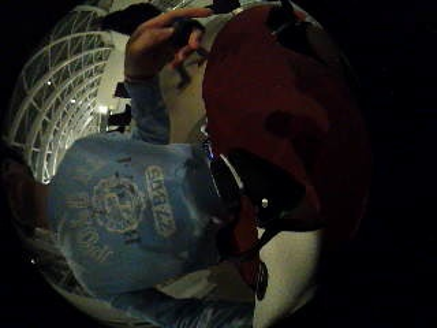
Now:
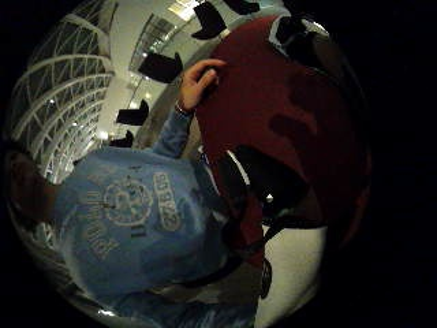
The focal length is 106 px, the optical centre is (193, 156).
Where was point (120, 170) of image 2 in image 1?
[108, 164]
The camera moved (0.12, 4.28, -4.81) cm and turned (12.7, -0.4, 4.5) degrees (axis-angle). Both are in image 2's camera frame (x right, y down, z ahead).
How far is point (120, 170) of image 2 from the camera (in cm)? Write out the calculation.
Same point in image 1: (108, 164)
Lens distortion: too large to triangulate
Depth by eye ≈ 26.9 cm
